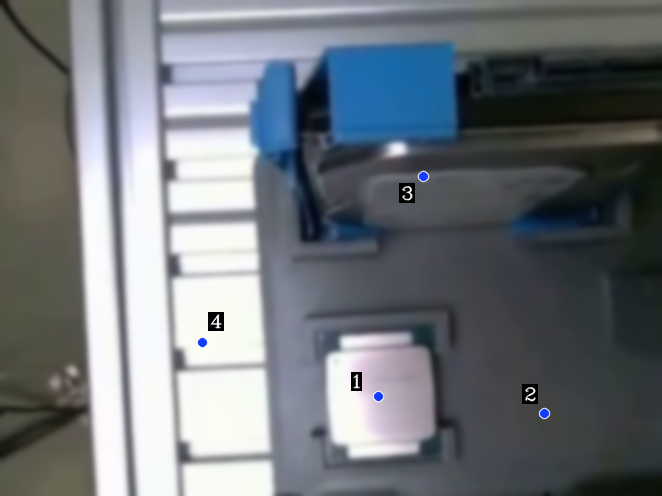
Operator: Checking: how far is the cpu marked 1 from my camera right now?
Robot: 28.4 centimetres.
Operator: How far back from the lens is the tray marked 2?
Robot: 29.8 centimetres.
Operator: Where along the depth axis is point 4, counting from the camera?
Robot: 30.9 centimetres.
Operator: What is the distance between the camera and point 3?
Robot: 18.6 centimetres.
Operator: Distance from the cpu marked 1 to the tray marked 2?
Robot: 7.1 centimetres.
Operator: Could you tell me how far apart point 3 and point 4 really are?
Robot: 15.5 centimetres.
